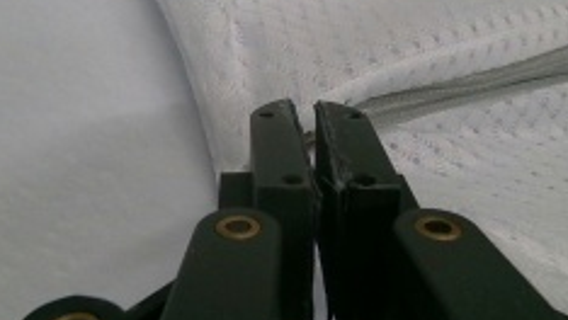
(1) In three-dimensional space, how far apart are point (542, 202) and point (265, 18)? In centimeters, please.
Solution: 11.7
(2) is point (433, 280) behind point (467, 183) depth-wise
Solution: No
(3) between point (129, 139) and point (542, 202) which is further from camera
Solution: point (542, 202)
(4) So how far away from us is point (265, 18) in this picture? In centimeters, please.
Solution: 18.2
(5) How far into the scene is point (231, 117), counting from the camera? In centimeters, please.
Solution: 15.9
